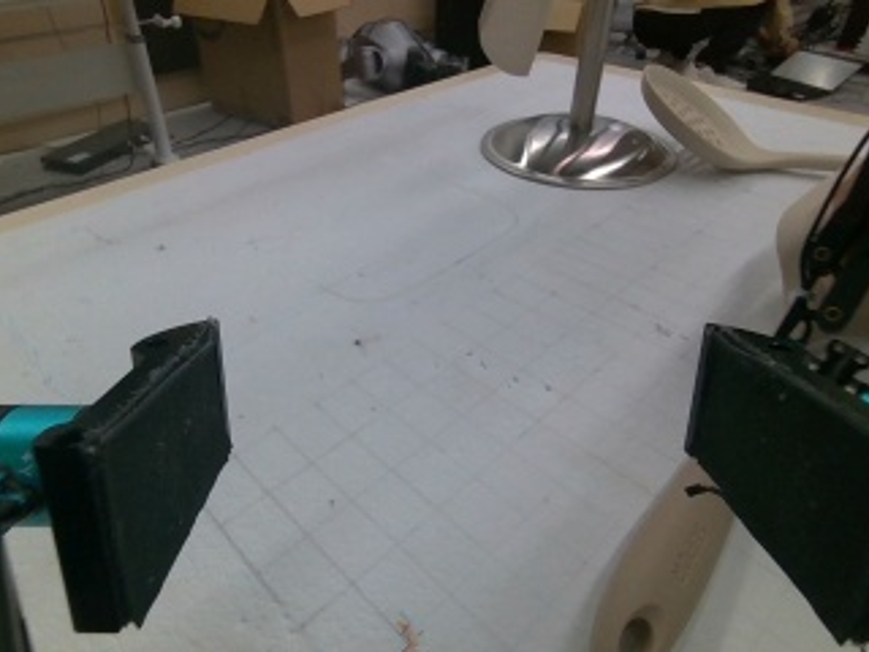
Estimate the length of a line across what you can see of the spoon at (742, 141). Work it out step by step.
Physical size ≈ 13.2 cm
Edge pixels: (641, 92), (802, 170)
Size in the image = √((802 - 641)² + (170 - 92)²) = 179 px
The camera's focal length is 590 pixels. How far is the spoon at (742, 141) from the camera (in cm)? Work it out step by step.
Depth = focal length × physical size / size in the image = 590 × 13.2 / 179 = 43.5 cm
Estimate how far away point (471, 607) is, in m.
0.179
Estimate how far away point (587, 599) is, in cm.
18.0
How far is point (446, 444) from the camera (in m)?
0.230
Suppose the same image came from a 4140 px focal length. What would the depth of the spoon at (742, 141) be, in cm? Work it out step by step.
Depth = focal length × physical size / size in the image = 4140 × 13.2 / 179 = 305.3 cm
